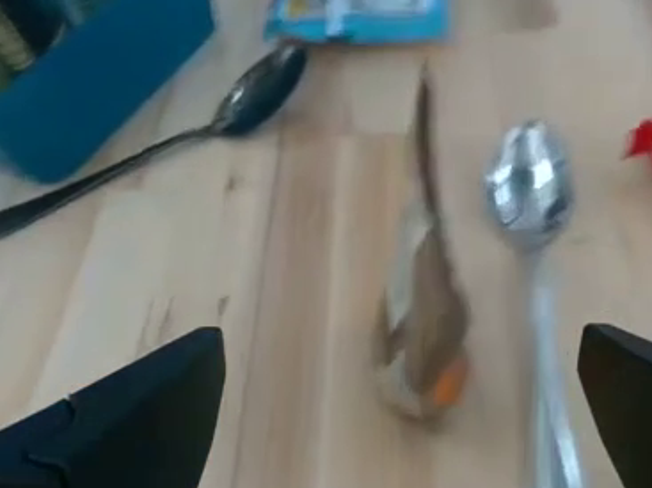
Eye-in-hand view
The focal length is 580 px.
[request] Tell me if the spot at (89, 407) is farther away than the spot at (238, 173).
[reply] No
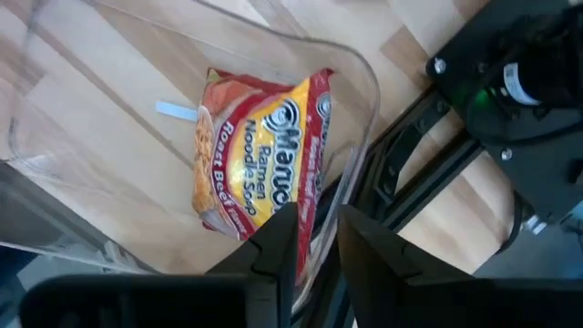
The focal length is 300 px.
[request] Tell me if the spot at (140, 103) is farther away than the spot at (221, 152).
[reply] Yes
